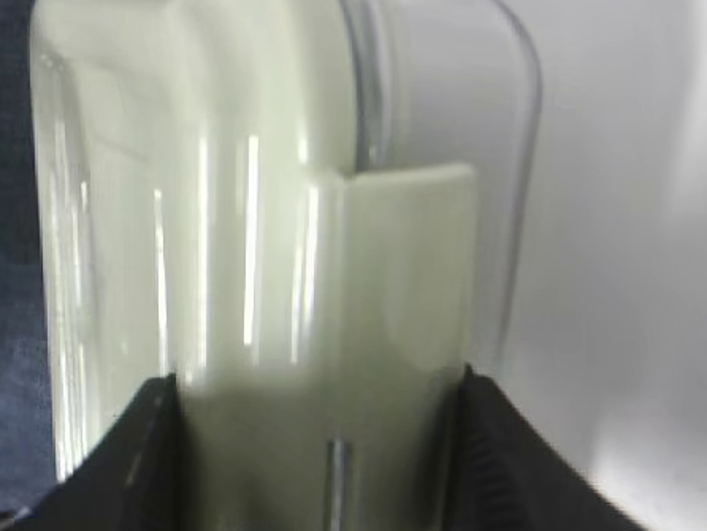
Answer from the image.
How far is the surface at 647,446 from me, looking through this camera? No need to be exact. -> 136 mm
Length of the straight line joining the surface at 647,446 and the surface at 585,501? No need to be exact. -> 59 mm
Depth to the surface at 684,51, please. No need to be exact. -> 124 mm
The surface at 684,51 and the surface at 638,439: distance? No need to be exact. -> 65 mm
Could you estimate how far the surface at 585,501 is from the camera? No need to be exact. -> 83 mm
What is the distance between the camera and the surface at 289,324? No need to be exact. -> 91 mm
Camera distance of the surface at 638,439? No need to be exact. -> 137 mm
